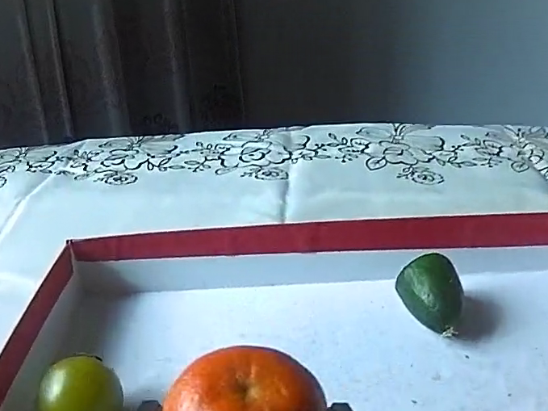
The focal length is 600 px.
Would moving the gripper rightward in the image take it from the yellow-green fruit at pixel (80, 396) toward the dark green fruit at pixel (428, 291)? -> yes
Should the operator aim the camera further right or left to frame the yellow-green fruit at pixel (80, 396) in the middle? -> left
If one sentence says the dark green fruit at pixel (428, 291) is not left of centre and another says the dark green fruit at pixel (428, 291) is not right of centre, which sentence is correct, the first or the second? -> the first
